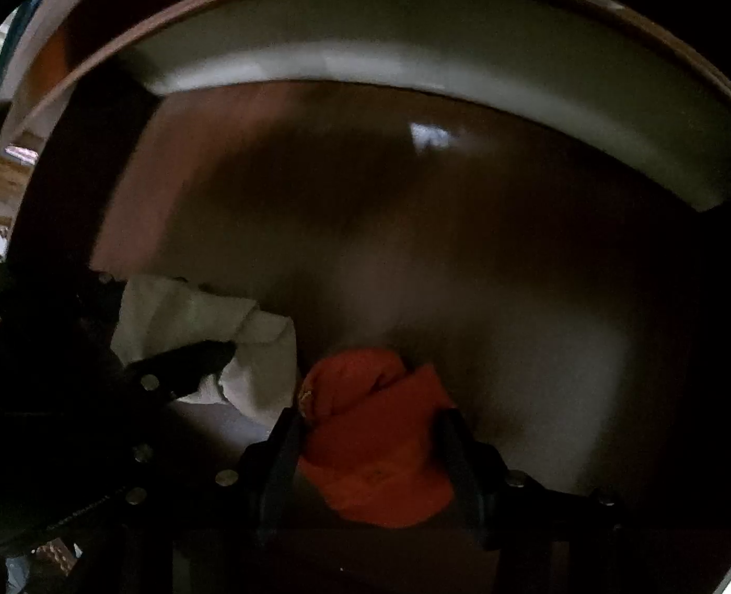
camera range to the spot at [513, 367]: 11 cm
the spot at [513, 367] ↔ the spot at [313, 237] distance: 10 cm
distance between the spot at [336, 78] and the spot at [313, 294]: 12 cm
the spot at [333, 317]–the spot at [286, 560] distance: 12 cm
